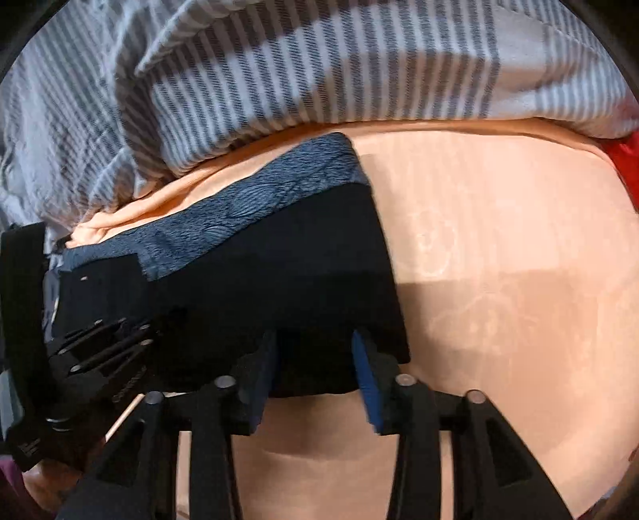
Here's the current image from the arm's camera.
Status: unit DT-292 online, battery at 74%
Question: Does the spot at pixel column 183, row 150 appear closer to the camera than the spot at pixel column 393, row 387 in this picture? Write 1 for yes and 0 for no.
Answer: 0

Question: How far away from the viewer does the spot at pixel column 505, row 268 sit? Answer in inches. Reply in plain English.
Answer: Approximately 5.2 in.

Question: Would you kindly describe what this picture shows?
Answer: Black gripper jaws reach towards a dark folded cloth lying on a shiny peach sheet, with grey-and-white striped fabric above it and part of another black gripper at the left.

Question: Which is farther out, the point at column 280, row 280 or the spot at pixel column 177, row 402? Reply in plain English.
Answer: The point at column 280, row 280 sits farther back.

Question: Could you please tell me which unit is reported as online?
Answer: DT-292

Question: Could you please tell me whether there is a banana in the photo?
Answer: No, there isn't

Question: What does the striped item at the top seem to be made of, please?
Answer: Fabric

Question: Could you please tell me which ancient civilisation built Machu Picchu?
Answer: The Inca

